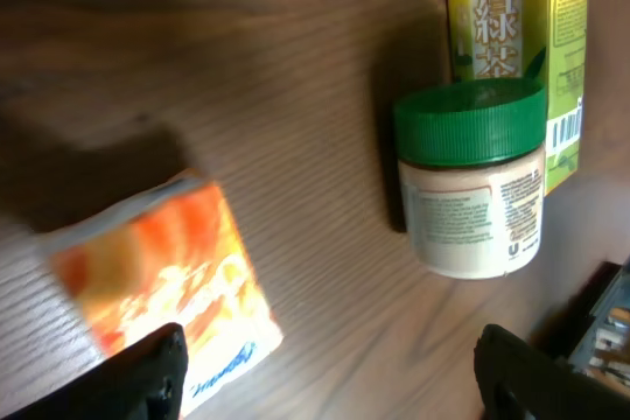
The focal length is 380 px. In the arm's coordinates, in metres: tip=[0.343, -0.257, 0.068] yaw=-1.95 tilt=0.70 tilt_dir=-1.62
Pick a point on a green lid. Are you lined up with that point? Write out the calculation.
Green lid: pixel (469, 123)
Going straight down, the gripper lands at: (241, 281)
Gap right in the image ~ 0.087 m
Gap up in the image ~ 0.053 m
Image right, in the arm's axes = (cos(yaw), sin(yaw)) = (cos(-1.95), sin(-1.95)) = (-0.370, -0.929)
Image up, in the arm's axes = (-sin(yaw), cos(yaw)) = (0.929, -0.370)
Move = gap right * image right + gap up * image up = 0.087 * (-0.370, -0.929) + 0.053 * (0.929, -0.370) = (0.017, -0.100) m
New position = tip + move = (0.343, -0.257) + (0.017, -0.100) = (0.360, -0.357) m
Distance to move = sqrt(0.017**2 + (-0.100)**2) = 0.101 m
Lined up (within 0.02 m)? 0.101 >= 0.02, so no
